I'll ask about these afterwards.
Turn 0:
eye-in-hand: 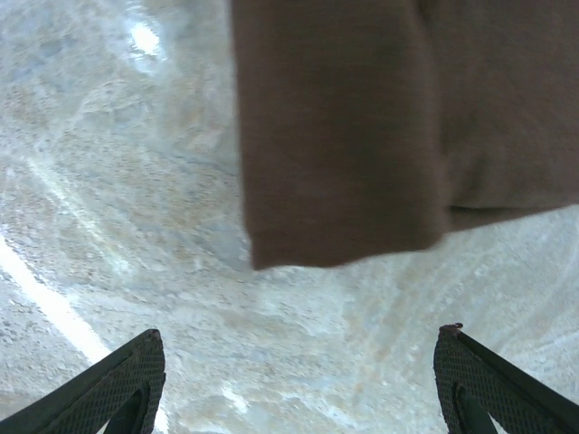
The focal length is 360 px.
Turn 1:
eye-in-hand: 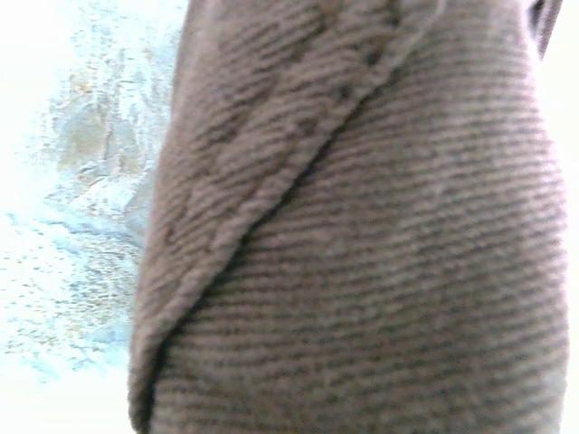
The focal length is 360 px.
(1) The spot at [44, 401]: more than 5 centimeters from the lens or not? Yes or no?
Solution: yes
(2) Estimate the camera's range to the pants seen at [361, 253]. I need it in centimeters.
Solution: 5.8 centimeters or so.
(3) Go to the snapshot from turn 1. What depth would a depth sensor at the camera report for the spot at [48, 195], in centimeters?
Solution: 8.0 centimeters from the camera.
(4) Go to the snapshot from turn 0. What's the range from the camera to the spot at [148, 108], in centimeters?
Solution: About 15.7 centimeters.
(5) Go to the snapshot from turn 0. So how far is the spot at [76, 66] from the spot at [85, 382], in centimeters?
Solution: Approximately 13.6 centimeters.
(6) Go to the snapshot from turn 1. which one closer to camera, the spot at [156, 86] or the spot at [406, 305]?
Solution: The spot at [406, 305] is nearer.
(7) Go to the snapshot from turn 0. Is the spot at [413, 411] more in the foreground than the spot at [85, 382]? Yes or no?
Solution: no
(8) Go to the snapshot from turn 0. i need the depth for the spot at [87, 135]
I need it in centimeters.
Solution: About 15.1 centimeters.
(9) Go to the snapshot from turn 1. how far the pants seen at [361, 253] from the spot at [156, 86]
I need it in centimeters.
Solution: It comes to 7.0 centimeters.
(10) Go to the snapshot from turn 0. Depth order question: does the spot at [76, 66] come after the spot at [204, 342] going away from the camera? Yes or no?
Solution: no
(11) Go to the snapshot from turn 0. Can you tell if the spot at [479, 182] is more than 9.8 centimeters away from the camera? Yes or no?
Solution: yes
